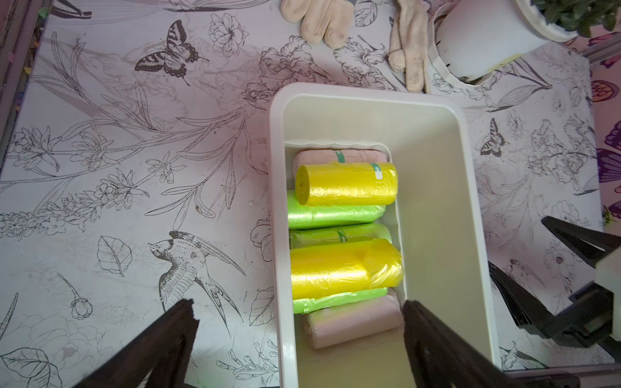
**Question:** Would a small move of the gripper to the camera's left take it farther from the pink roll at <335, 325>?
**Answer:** yes

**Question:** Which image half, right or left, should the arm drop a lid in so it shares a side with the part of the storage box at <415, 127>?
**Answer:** right

